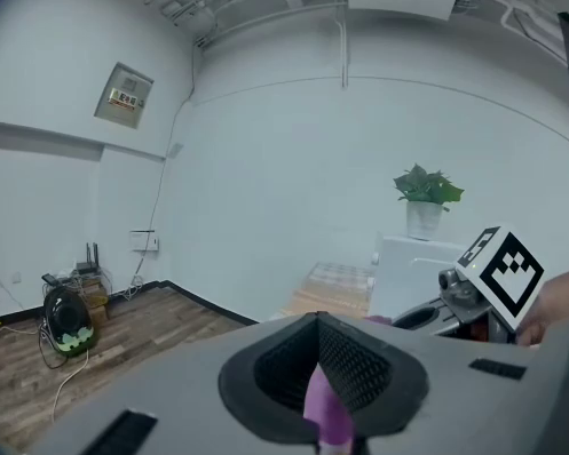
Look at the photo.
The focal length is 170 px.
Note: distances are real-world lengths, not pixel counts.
(1) How distant is the spot at pixel (273, 110) from the spot at pixel (337, 353)?
Solution: 5.2 feet or so.
(2) Does the spot at pixel (270, 218) lie beyond 9 feet of the camera? (Y/N)
Solution: N
(3) Need depth of the spot at pixel (360, 272) from the camera.
Solution: Looks like 2.9 feet.
